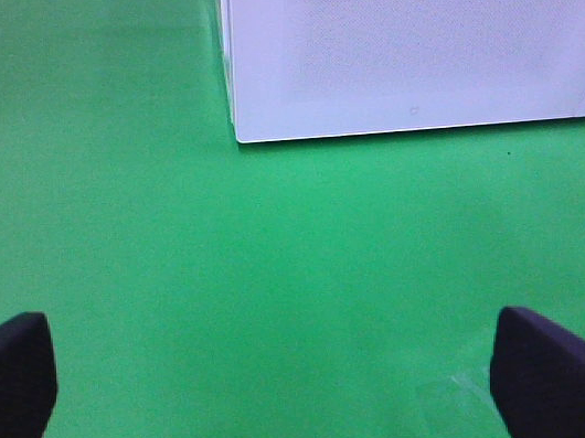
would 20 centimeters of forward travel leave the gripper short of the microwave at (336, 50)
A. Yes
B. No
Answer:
A.
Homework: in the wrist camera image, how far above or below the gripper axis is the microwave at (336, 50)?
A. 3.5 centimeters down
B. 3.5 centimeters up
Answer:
B.
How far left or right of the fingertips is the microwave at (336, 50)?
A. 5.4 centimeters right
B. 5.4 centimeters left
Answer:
A.
